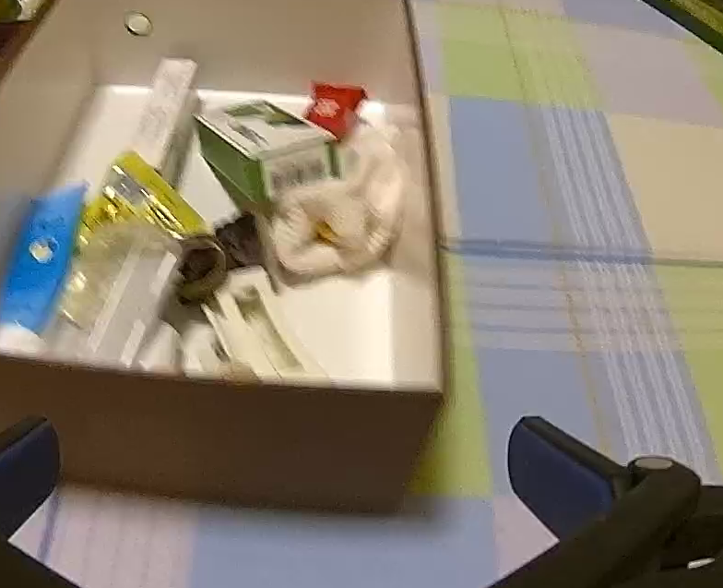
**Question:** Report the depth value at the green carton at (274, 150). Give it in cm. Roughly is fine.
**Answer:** Somewhere near 38 centimeters.

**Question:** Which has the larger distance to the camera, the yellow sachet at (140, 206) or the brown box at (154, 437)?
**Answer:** The yellow sachet is the more distant one.

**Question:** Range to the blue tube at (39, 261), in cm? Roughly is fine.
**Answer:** 37 centimeters.

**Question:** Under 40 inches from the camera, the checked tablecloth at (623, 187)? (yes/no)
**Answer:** Yes

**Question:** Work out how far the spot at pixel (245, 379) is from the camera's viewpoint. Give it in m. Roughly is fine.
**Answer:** The depth is 0.23 meters.

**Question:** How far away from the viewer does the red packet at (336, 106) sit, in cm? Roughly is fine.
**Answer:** Maybe 48 centimeters.

